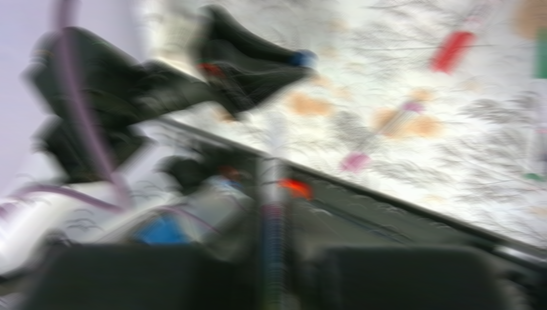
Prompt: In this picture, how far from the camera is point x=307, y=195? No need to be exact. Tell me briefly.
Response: 52 centimetres from the camera.

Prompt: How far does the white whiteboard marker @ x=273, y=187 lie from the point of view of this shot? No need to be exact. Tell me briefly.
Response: It's roughly 14 centimetres from the lens.

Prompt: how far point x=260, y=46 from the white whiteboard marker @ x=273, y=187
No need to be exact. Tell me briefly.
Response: Around 19 centimetres.

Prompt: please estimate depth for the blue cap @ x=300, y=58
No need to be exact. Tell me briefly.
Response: Maybe 30 centimetres.

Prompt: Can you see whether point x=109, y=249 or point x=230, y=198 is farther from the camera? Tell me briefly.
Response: I'd go with point x=230, y=198.

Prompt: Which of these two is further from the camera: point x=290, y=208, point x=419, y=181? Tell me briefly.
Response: I think point x=419, y=181.

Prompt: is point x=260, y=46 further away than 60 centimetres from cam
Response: No

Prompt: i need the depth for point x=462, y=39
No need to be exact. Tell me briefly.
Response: The depth is 27 centimetres.

